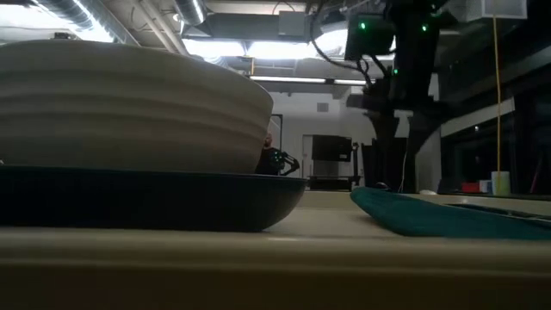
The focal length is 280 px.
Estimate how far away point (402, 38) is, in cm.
40.8
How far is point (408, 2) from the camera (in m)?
0.388
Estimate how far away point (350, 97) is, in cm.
41.9
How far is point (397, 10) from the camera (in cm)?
40.4
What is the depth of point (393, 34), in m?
0.406
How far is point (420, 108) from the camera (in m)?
0.426
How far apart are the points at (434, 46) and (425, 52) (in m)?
0.017
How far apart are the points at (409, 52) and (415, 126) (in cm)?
12.0
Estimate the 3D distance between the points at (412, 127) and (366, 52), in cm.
14.7
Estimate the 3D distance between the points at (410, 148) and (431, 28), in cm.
17.9
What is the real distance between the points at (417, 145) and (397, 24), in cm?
18.6
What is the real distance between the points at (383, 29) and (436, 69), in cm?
9.5
